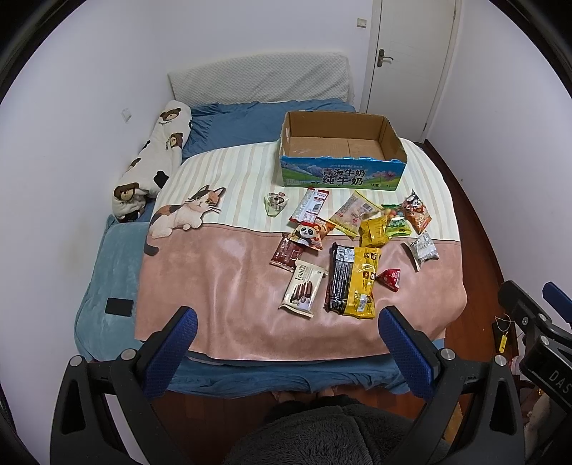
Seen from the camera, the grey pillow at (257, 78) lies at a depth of 139.0 centimeters.
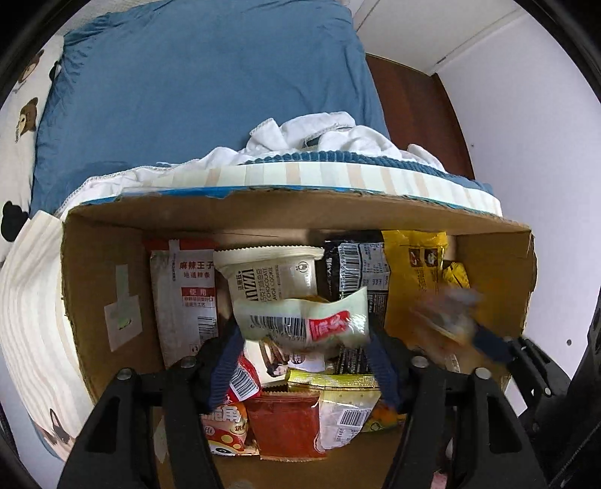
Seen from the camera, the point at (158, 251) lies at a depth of 15.5 centimeters.
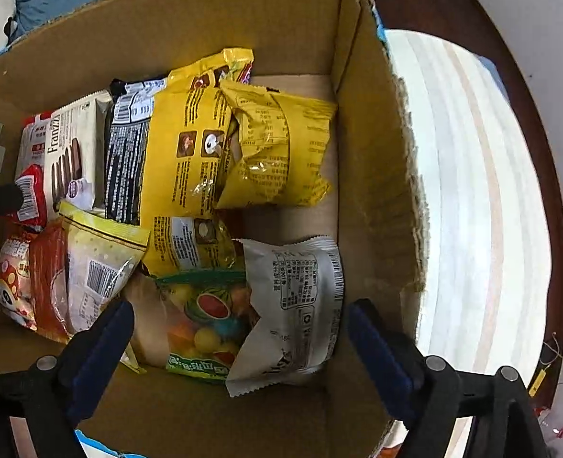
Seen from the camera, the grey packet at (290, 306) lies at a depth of 15.6 centimeters.
